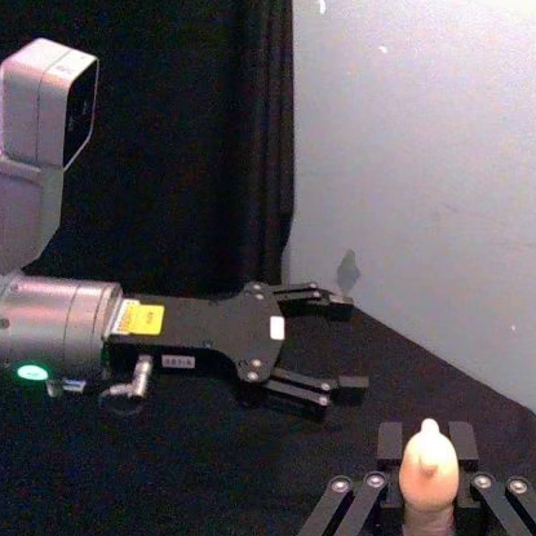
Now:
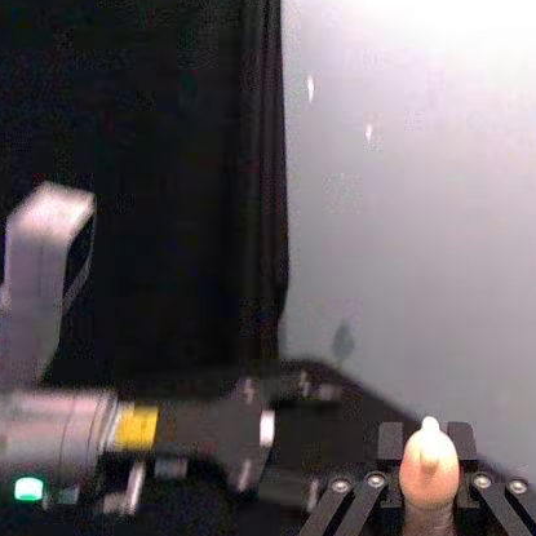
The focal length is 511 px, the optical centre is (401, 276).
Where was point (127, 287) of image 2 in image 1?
[128, 208]
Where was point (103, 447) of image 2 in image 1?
[109, 333]
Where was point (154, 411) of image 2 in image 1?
[161, 304]
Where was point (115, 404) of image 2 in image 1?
[121, 294]
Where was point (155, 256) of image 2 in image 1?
[156, 177]
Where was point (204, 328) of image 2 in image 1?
[207, 254]
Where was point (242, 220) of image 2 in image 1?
[246, 143]
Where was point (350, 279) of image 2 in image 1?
[357, 205]
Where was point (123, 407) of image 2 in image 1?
[128, 296]
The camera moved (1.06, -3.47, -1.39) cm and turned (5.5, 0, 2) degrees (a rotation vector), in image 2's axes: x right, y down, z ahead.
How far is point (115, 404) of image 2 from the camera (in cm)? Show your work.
Match in image 1: (121, 294)
Lens distortion: small
Without the rotation = (121, 294) rotated by (-5.5, 0, -2) degrees = (120, 353)
Disparity in y = 353 - 404 = -51 px
Pixels from centre = 353 - 276 = 77 px
Depth = (focal length * move down - pixels from centre * move ahead) / disparity = (511 * (-3.47) - 77 * (-1.39)) / (-51) = (-1773.17 - (-107.03)) / (-51) = -1666.14 / (-51) = 32.7 cm
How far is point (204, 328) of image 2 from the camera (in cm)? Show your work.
Match in image 1: (207, 254)
Lens distortion: small
Without the rotation = (207, 254) rotated by (-5.5, 0, -2) degrees = (207, 310)
Disparity in y = 310 - 328 = -18 px
Pixels from centre = 310 - 276 = 34 px
Depth = (focal length * move down - pixels from centre * move ahead) / disparity = (511 * (-3.47) - 34 * (-1.39)) / (-18) = (-1773.17 - (-47.26)) / (-18) = -1725.91 / (-18) = 95.9 cm
